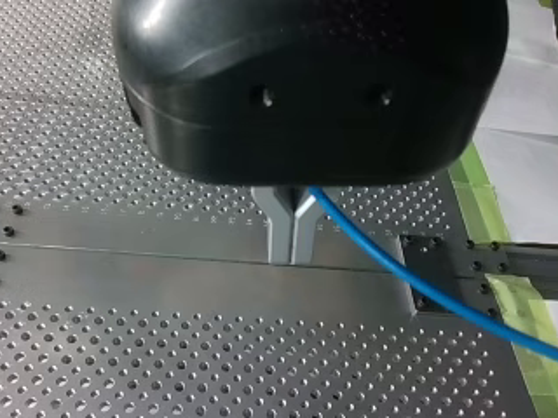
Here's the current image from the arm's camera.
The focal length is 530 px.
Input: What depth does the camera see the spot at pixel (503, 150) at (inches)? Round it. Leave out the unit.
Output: 29
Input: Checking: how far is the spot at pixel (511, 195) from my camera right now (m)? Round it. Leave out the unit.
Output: 0.68
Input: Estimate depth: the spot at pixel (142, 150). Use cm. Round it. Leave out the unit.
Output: 64
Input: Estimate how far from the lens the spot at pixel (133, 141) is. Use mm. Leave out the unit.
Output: 646
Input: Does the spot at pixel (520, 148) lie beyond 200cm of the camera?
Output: no
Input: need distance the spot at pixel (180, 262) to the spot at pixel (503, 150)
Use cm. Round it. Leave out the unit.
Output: 47
